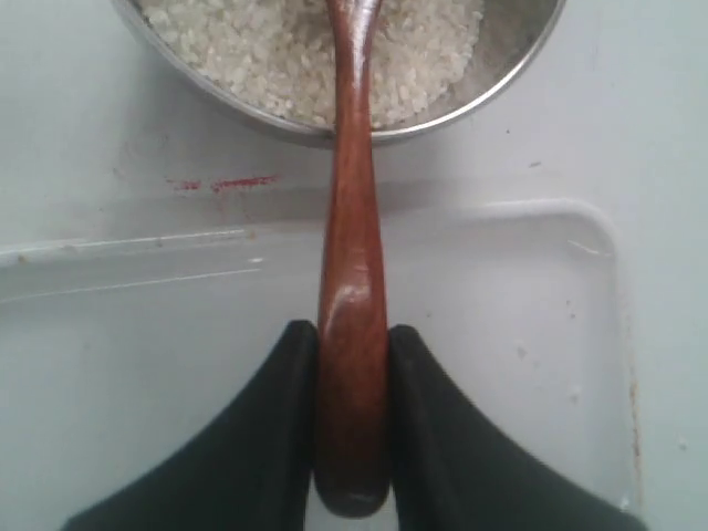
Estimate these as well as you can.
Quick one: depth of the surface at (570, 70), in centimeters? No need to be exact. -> about 25 cm
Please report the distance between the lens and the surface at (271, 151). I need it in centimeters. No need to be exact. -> about 21 cm
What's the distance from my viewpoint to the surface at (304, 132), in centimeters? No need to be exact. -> about 15 cm
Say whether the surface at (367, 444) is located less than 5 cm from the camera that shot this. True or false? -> false
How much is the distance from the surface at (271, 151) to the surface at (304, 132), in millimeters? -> about 67 mm
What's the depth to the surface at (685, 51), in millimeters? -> about 268 mm
